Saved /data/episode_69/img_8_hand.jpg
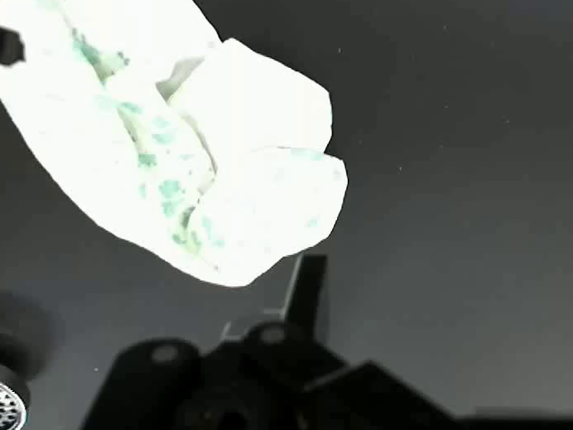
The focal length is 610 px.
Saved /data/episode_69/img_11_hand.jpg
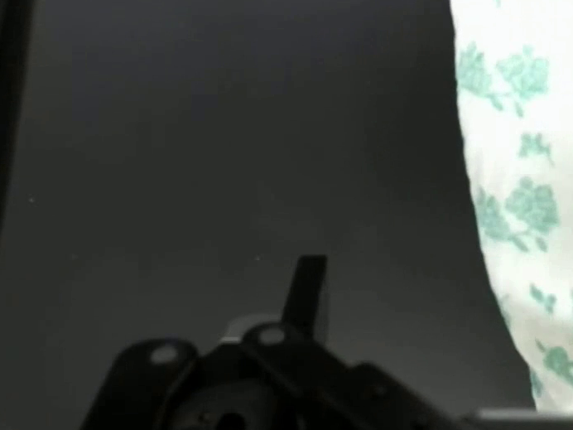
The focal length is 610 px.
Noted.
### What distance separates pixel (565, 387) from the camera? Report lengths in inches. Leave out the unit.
6.5

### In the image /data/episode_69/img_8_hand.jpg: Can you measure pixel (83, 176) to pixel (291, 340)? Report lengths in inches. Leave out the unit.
11.5

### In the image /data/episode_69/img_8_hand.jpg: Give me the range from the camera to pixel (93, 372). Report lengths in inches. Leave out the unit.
22.1

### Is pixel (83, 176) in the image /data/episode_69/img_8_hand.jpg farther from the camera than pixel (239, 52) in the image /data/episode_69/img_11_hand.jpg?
yep

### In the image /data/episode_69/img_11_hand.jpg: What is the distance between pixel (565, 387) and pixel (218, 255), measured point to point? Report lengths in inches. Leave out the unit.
4.9

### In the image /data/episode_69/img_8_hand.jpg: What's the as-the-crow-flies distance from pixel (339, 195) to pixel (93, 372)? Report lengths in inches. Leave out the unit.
11.1

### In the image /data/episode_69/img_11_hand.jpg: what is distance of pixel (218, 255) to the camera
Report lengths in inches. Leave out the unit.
8.9

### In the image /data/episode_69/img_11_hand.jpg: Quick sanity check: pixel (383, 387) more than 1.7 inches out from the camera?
yep

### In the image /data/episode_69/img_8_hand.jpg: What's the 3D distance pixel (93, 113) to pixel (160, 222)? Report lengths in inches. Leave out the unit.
3.0

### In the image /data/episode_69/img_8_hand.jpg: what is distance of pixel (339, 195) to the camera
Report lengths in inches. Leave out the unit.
17.0

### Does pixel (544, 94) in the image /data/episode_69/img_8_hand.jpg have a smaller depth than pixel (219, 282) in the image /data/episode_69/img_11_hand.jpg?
nope

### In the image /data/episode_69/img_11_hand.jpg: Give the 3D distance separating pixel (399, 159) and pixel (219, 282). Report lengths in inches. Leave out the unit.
3.3

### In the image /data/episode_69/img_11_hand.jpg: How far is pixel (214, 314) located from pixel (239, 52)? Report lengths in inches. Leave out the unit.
4.0

